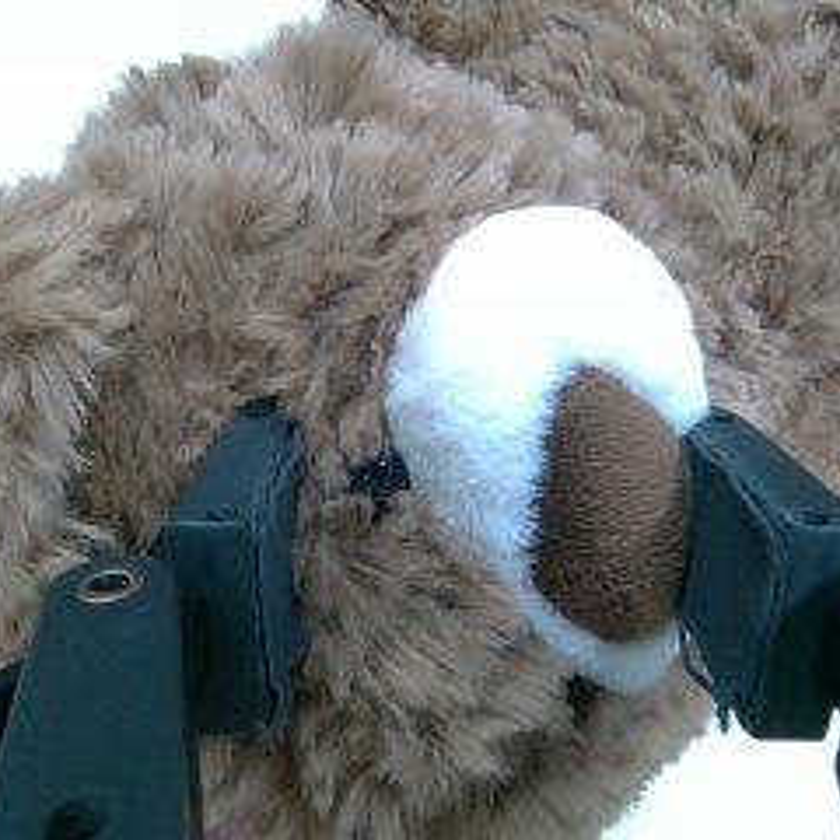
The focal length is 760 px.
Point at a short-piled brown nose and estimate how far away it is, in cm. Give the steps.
Pixel: (610, 509)
Endpoints: (605, 638), (623, 386)
Apparent size = √((623 − 605)² + (638 − 386)²) = 253 px
Real size ≈ 3.1 cm
Distance = focal length × real size ÷ apparent size = 760 × 3.1 ÷ 253 = 9.3 cm
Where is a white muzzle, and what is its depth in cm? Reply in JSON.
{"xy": [540, 411], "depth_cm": 9.4}
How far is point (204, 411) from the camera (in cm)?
10.6
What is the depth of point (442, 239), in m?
0.103
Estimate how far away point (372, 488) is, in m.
0.098
